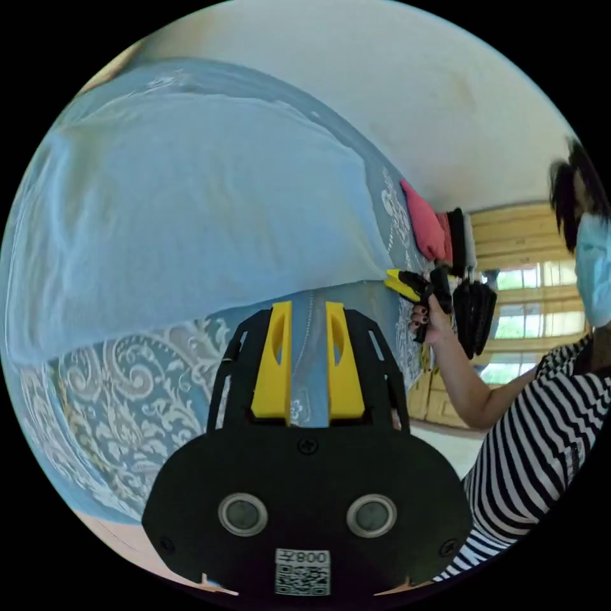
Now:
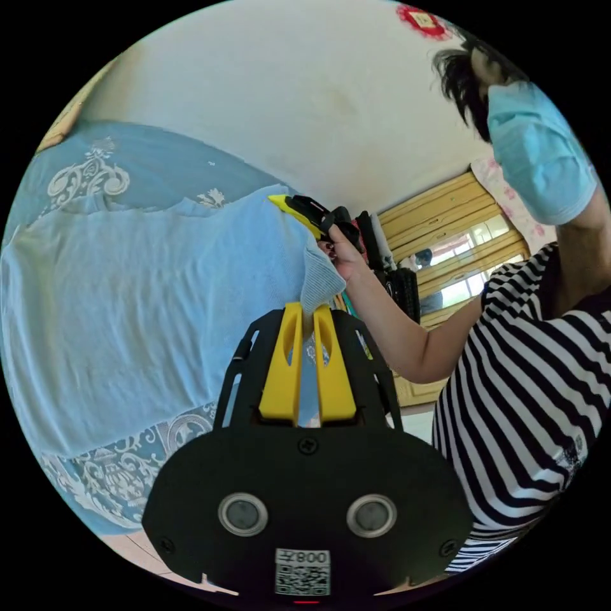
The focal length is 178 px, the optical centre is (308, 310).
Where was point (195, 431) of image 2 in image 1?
hidden
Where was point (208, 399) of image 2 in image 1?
hidden
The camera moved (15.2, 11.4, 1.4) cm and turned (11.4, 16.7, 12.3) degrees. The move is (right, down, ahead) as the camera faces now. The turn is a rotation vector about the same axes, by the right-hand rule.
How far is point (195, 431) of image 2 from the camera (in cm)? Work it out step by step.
Same point in image 1: hidden, so can't triangulate
Estimated depth ≈ 17.0 cm
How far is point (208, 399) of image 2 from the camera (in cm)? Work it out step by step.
Same point in image 1: hidden, so can't triangulate
Estimated depth ≈ 20.0 cm
